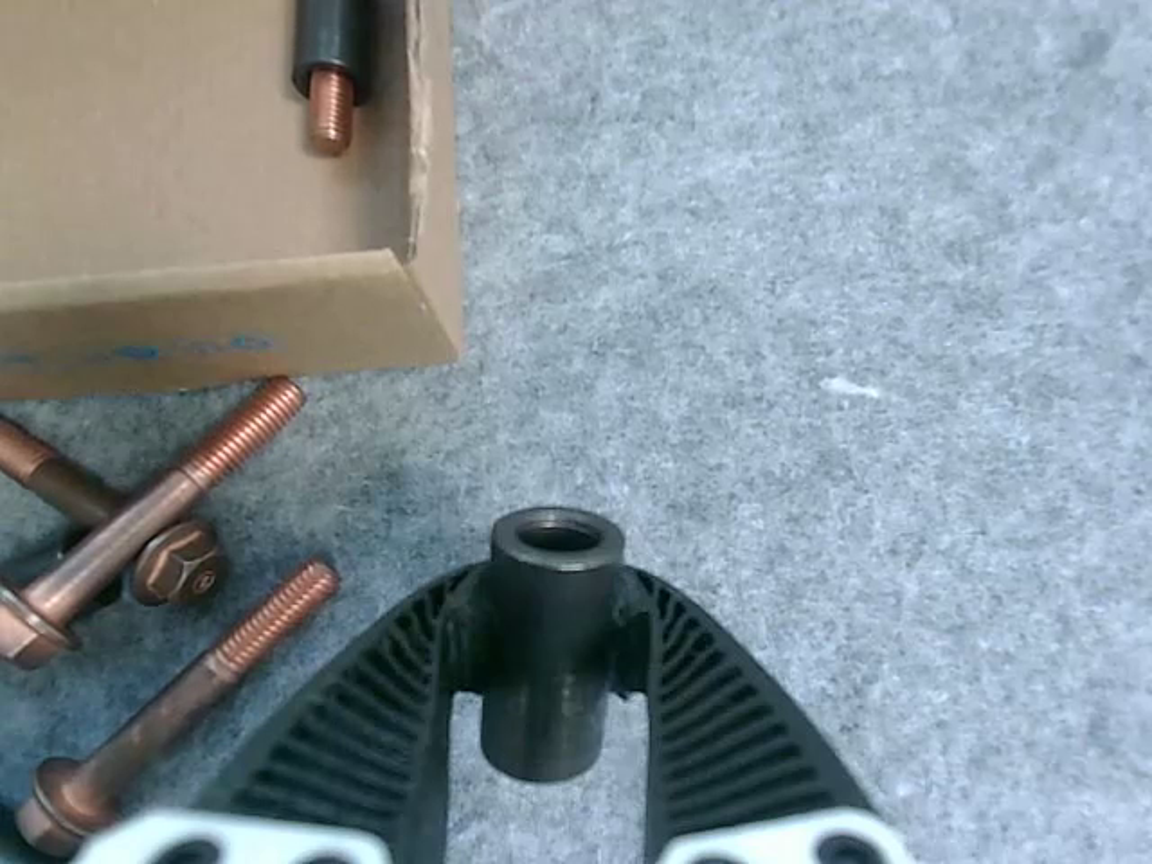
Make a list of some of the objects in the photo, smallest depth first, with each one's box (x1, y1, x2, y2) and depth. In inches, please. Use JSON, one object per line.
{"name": "copper bolt", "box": [0, 378, 304, 668], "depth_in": 5.9}
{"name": "copper bolt", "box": [16, 562, 338, 857], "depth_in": 6.3}
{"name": "copper bolt", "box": [0, 418, 229, 605], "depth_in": 6.6}
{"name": "copper bolt", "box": [308, 68, 355, 157], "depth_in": 7.5}
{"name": "cardboard box", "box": [0, 0, 463, 398], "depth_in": 7.8}

